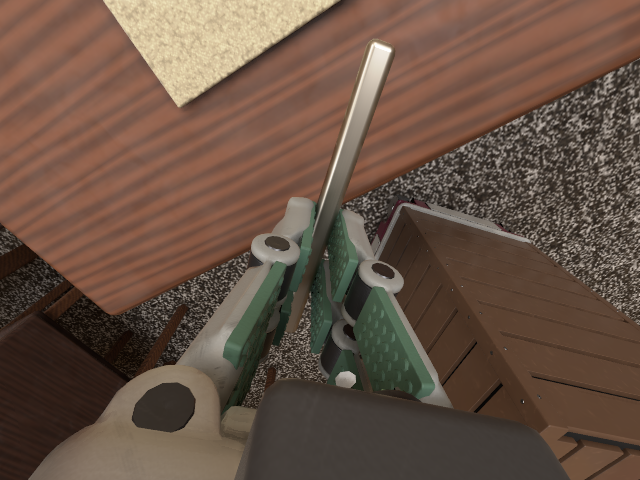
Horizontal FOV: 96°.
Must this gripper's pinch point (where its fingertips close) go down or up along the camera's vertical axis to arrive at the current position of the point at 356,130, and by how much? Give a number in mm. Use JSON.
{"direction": "up", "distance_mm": 56}

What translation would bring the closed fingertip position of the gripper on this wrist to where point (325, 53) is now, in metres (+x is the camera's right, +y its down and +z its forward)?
(0.008, -0.171, 0.109)

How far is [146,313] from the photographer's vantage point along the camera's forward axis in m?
1.395

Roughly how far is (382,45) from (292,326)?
5.56 inches

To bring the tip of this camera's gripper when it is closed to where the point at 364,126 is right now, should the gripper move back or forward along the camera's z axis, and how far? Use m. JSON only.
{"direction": "back", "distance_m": 0.021}

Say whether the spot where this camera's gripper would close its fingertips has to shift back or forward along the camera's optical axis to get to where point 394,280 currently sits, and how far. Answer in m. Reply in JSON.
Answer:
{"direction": "back", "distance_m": 0.041}

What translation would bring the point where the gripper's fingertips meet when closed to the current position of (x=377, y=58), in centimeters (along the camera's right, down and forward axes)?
(2.4, -7.8, -3.2)

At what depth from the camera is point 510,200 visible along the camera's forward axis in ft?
3.649

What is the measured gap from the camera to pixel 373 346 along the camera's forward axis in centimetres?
8.4

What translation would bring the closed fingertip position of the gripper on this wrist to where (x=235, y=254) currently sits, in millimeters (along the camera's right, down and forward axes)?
(-98, 5, 208)

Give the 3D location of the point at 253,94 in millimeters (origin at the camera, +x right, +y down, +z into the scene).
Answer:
(-60, -132, 260)

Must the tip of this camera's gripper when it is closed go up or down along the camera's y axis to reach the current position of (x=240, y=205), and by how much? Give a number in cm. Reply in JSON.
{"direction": "up", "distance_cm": 5.0}

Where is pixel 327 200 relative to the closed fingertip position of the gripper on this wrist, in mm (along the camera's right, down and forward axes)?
(7, -30, -6)

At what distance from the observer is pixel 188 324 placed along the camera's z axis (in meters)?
1.429

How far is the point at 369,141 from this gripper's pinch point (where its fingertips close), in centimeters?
18.7

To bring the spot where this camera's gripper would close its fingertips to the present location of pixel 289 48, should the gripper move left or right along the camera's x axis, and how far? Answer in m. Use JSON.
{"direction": "left", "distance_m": 0.022}

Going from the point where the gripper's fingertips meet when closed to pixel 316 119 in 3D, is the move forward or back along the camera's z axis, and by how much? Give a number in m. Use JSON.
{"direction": "forward", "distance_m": 0.134}

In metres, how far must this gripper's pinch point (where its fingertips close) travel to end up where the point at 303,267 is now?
0.034
